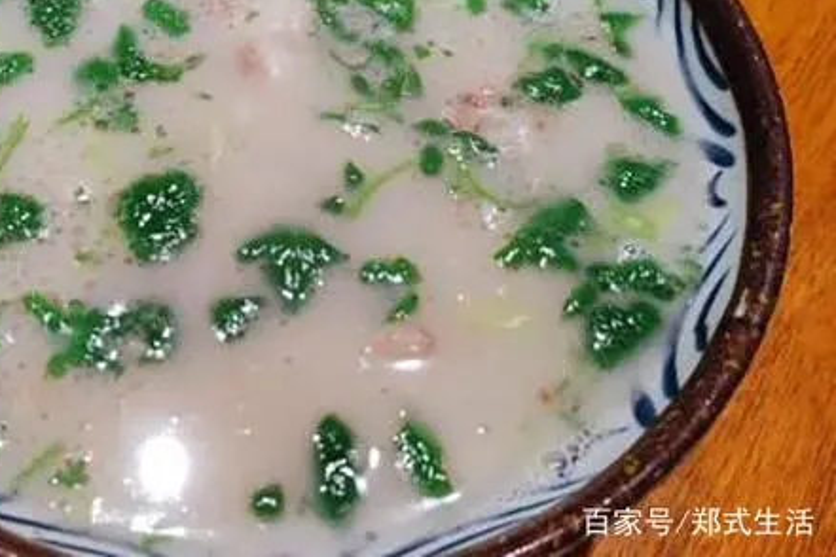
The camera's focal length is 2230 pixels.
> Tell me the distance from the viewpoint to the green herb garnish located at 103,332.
About 46.4 cm.
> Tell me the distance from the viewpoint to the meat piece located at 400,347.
About 46.1 cm.
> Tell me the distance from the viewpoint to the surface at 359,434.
About 45.0 cm.
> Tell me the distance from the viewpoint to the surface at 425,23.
About 52.1 cm.
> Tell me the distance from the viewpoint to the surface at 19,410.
About 45.3 cm.
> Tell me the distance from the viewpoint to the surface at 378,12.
About 52.3 cm.
